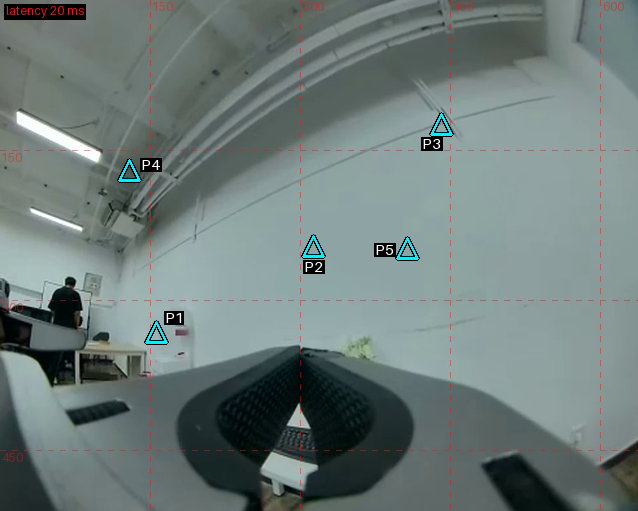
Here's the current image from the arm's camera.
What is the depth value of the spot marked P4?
Roughly 2.50 meters

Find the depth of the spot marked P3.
Roughly 1.01 meters

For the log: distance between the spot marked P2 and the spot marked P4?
Roughly 3.98 meters

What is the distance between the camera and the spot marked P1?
Roughly 1.99 meters

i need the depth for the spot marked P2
Roughly 1.22 meters

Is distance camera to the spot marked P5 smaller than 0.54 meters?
Nope

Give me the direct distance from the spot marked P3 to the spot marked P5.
Roughly 0.86 meters

